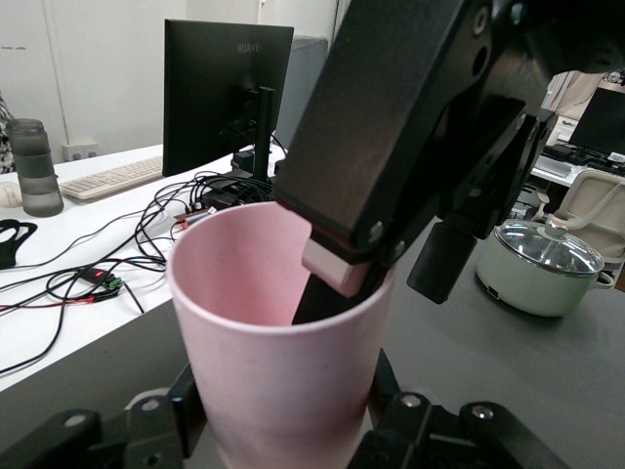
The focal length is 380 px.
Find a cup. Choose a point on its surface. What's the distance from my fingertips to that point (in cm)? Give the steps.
Where the fingertips would meet: pixel (292, 381), depth ≈ 16.4 cm
Cup: pixel (283, 388), depth ≈ 9.6 cm
Ahead = object depth − fingertip depth = 9.6 − 16.4 = -6.8 cm
Right of the fingertips ≈ 0.2 cm
Down from the fingertips ≈ -2.4 cm
Straight-line distance = √(ahead² + right² + down²) = √((-6.8)² + 0.2² + (-2.4)²) = 7.2 cm
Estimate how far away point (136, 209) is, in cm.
98.4
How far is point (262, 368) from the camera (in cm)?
9.2
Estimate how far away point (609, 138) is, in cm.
208.6
